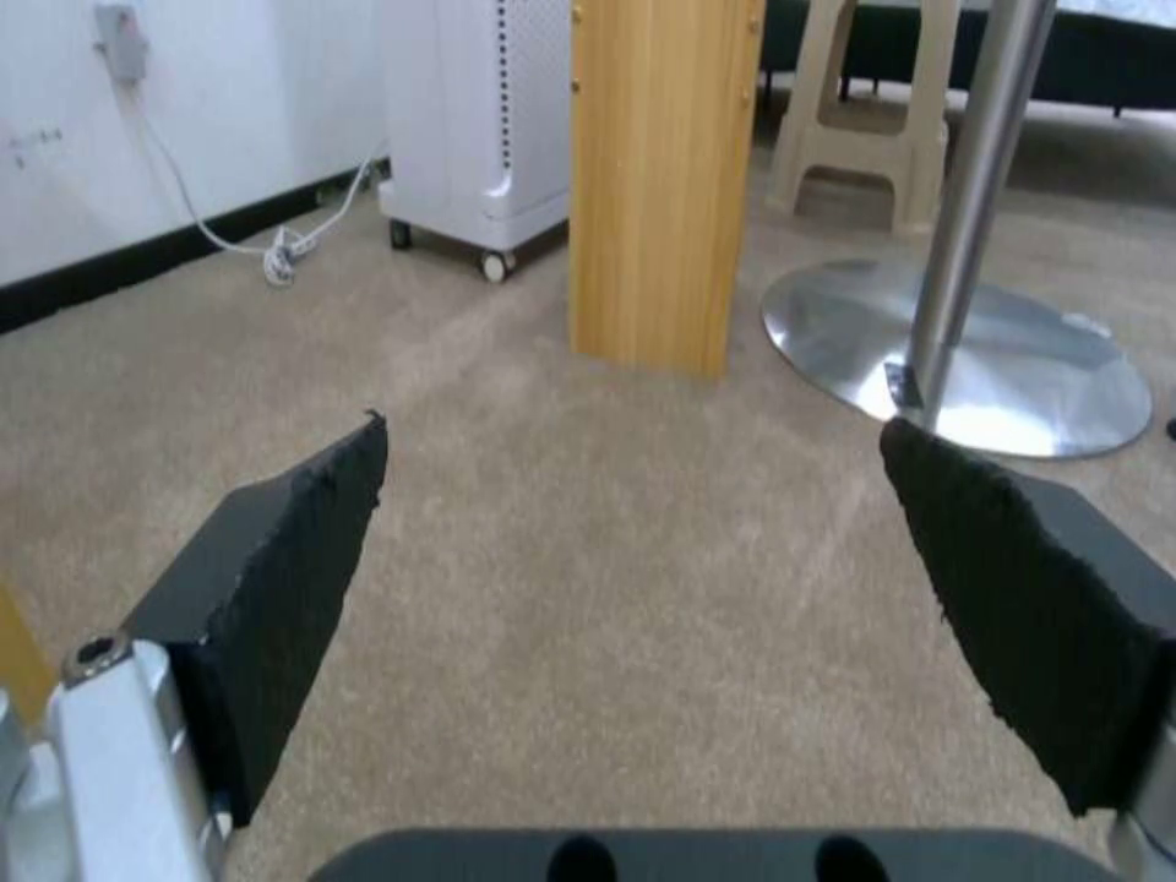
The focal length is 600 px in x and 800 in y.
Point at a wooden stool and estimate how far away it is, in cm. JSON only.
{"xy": [831, 132], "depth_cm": 136.7}
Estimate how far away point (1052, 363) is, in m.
0.880
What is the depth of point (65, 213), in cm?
95.8
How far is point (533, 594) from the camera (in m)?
0.560
